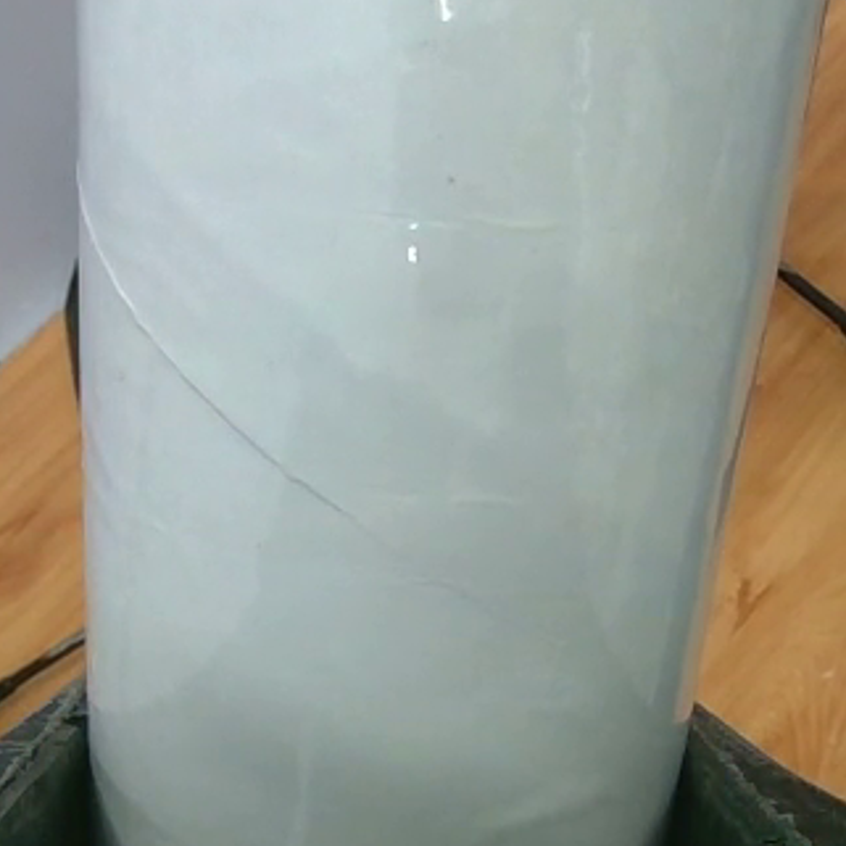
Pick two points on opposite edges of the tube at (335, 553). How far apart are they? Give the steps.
True span ≈ 5.6 cm
Edges: (88, 553), (712, 553)
Span in the image = 712 - 88 = 624 px
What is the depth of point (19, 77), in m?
0.695
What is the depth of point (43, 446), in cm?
65.8
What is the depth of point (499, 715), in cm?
9.5
